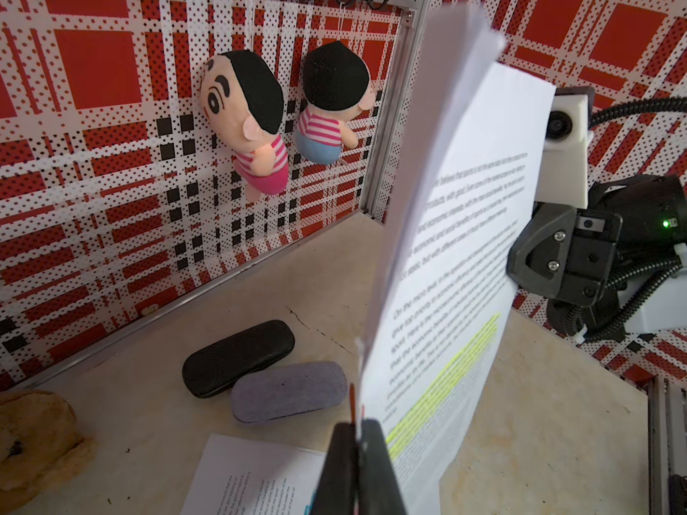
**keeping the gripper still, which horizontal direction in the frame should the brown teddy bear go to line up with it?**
right

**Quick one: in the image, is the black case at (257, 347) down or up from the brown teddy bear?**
up

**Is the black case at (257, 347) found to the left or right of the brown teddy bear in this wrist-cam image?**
right

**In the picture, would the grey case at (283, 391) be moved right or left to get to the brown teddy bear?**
left

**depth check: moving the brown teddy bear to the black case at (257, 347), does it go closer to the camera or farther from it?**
farther

